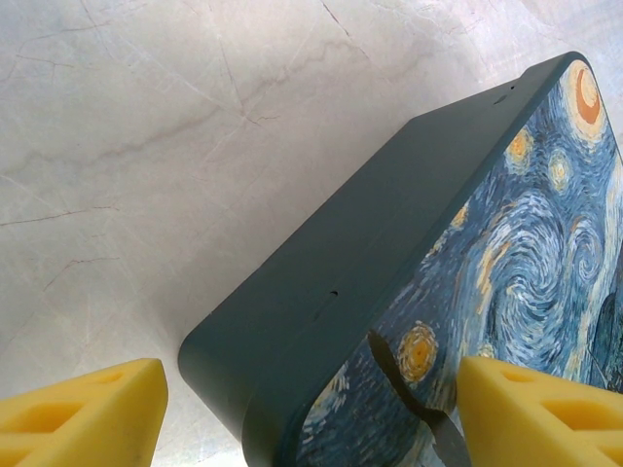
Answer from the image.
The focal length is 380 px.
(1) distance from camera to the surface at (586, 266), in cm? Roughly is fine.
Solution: 13 centimetres.
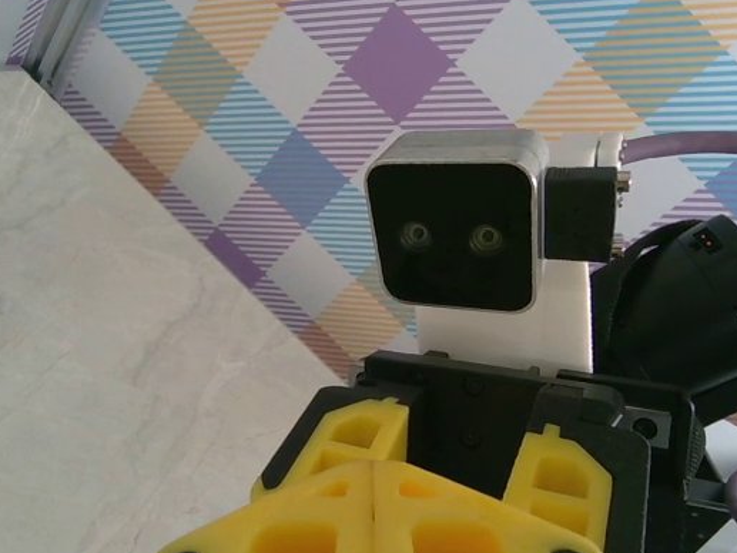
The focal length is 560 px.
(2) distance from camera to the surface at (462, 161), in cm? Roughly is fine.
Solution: 13 centimetres.
